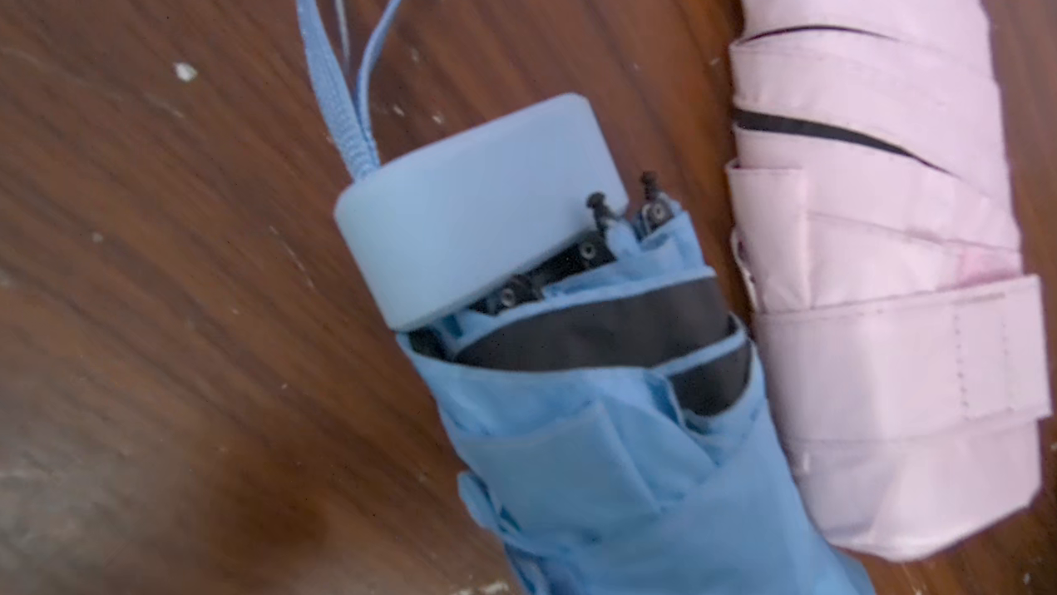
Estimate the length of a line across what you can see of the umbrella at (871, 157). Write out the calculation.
Physical span ≈ 6.7 cm
Endpoints: (730, 185), (1002, 131)
Span in pixels = √((1002 − 730)² + (185 − 131)²) = 277 px
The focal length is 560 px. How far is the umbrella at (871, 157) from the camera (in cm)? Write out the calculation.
Distance from the camera = focal length × physical span / span in pixels = 560 × 6.7 / 277 = 13.5 cm
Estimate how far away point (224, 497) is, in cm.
10.3
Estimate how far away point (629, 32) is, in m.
0.134
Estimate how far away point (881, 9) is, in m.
0.123
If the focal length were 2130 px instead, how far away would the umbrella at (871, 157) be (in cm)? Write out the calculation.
Distance from the camera = focal length × physical span / span in pixels = 2130 × 6.7 / 277 = 51.5 cm
